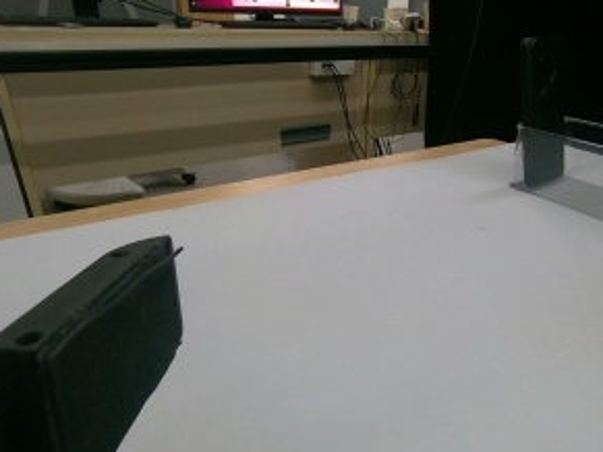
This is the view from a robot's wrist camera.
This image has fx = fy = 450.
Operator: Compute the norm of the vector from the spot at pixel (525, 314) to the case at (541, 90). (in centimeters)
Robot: Straight line: 30.0 centimeters.
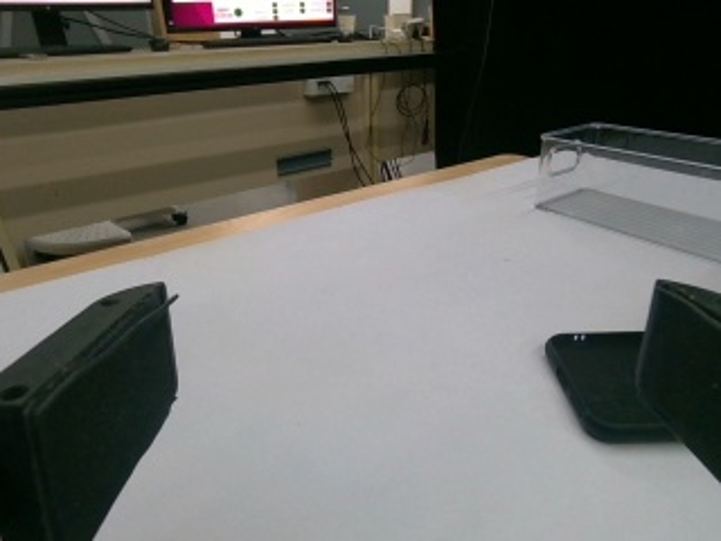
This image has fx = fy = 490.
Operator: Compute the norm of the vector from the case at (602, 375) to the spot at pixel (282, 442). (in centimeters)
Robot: Straight line: 16.8 centimeters.
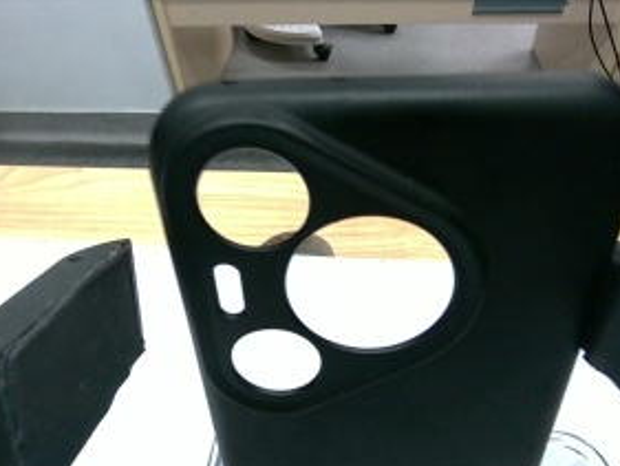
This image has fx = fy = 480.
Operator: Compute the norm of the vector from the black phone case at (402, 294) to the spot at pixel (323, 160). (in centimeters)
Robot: Straight line: 19.4 centimeters.
